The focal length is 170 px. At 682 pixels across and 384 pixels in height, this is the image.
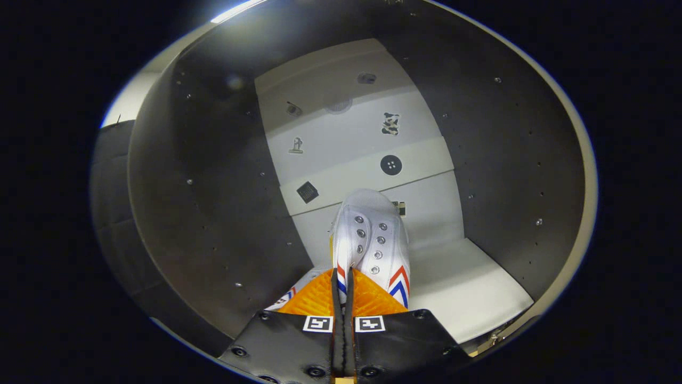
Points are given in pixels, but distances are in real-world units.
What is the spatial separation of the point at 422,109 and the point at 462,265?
0.326 m

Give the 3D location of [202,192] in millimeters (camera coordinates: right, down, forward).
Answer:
(-175, -9, 160)

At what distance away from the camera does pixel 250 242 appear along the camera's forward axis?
8.39 inches

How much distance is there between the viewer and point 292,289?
0.240m

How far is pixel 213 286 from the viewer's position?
0.125 metres

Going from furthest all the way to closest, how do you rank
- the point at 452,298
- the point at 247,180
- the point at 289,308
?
the point at 247,180
the point at 452,298
the point at 289,308

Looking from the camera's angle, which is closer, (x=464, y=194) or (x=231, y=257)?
(x=231, y=257)

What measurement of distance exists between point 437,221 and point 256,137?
40.2cm

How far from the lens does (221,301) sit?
0.402 feet

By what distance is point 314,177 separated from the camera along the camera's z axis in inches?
12.78

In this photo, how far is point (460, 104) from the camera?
16.0 cm

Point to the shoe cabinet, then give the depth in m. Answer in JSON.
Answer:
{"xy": [213, 214], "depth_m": 0.169}

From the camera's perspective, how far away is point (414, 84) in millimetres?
261

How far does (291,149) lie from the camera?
0.329 metres

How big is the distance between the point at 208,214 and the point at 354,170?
24.6 cm

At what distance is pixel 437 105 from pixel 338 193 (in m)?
0.259

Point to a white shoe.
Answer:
(371, 239)

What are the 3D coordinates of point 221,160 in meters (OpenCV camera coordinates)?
(-0.181, -0.064, 0.203)
